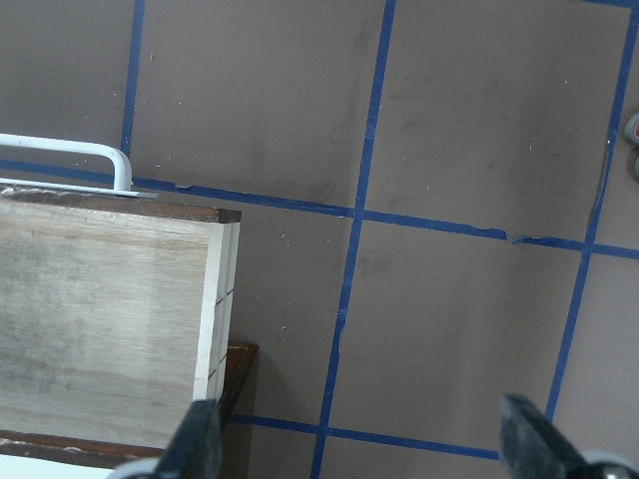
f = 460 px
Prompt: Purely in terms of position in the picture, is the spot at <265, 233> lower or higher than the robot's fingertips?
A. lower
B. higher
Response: B. higher

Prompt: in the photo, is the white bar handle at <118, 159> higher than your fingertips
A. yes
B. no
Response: A. yes

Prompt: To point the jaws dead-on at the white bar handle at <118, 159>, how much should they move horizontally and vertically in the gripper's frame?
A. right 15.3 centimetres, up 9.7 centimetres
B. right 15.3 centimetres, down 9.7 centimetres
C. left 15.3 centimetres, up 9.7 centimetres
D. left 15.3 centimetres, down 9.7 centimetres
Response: C. left 15.3 centimetres, up 9.7 centimetres

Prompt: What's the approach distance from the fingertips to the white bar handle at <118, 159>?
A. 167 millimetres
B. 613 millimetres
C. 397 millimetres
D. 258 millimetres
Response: A. 167 millimetres

